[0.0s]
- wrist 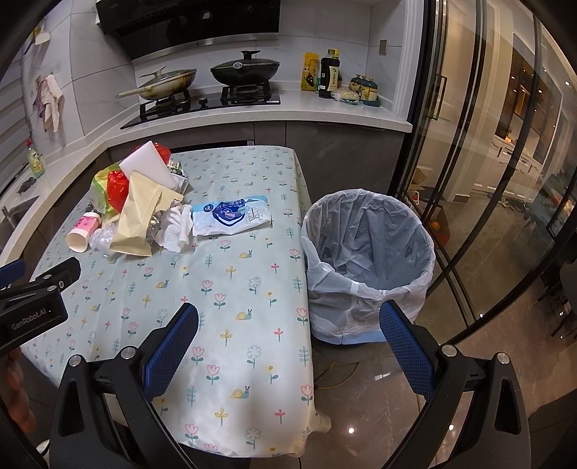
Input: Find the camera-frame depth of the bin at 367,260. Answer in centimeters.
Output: 56.5cm
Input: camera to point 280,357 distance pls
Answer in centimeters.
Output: 23.1cm
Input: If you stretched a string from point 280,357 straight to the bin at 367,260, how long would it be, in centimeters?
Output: 40.6cm
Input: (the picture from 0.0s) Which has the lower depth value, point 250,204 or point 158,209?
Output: Point 158,209
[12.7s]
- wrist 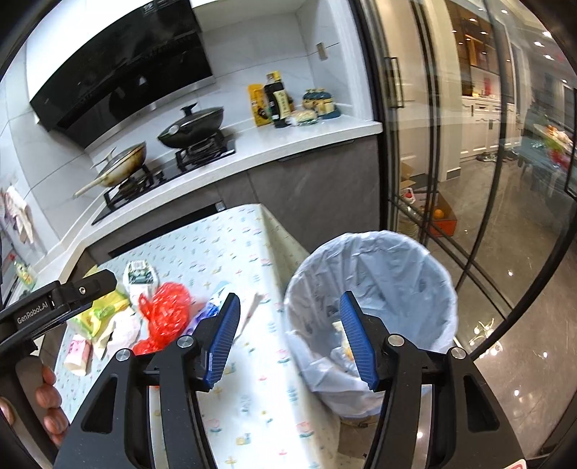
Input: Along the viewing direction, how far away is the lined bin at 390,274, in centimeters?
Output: 39.5cm
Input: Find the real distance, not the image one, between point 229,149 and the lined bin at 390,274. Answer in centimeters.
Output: 73.2cm
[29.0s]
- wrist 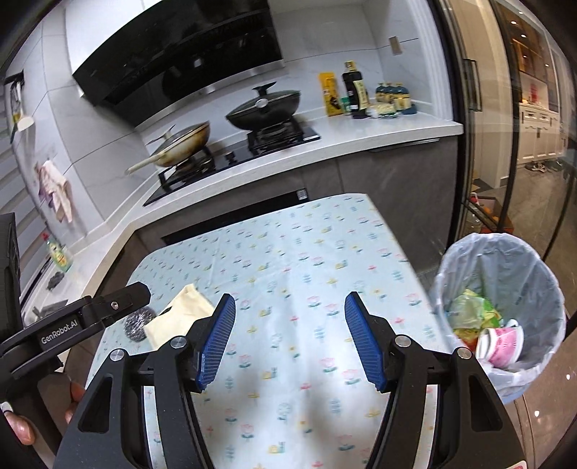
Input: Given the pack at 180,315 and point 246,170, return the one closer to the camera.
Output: The pack at 180,315
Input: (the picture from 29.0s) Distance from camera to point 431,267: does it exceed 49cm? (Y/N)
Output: Y
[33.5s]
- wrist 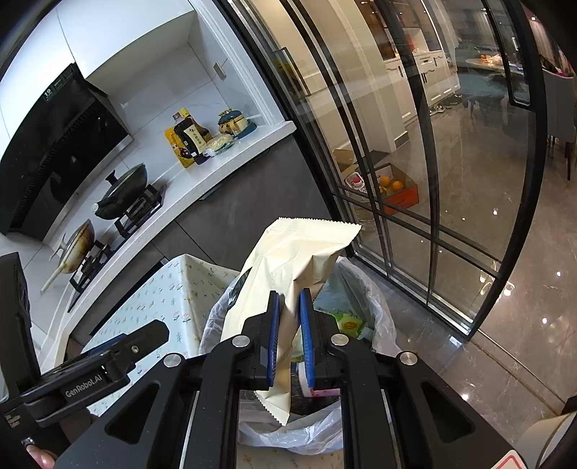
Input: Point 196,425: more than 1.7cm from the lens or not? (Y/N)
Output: Y
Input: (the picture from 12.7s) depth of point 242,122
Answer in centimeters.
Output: 109.4cm
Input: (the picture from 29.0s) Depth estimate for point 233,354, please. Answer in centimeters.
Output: 27.4cm
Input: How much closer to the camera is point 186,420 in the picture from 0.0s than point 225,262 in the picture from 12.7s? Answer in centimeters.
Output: 24.4cm
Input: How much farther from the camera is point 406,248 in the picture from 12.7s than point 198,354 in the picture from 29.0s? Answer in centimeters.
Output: 26.2cm
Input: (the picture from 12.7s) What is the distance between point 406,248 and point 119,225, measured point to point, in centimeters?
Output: 91.5cm
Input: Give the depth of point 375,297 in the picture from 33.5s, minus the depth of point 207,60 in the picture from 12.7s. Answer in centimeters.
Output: -58.7cm
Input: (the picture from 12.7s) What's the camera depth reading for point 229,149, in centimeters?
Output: 80.6cm
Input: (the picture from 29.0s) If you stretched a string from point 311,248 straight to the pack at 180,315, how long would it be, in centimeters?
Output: 25.0cm
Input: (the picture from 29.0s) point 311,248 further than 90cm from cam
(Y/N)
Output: N
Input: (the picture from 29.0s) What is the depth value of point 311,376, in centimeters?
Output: 22.3cm
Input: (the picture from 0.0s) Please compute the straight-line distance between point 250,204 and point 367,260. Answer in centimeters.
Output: 34.8cm
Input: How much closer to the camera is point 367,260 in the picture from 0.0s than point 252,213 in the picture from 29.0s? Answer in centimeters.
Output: 18.8cm
